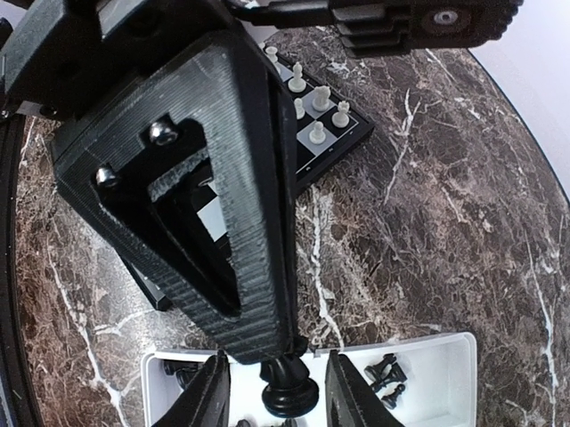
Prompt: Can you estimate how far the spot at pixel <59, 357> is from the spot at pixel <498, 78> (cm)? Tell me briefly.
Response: It comes to 69.8 cm.

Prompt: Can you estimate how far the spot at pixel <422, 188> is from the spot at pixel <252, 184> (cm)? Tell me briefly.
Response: It comes to 28.3 cm.

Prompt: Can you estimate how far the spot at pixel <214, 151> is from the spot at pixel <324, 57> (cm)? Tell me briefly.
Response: It comes to 36.7 cm.

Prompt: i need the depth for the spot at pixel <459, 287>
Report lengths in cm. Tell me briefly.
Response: Roughly 25.9 cm.

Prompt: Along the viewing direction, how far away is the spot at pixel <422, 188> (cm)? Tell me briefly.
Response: Roughly 29.6 cm from the viewpoint.

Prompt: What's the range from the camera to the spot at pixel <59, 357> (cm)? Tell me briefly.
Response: Roughly 23.8 cm.

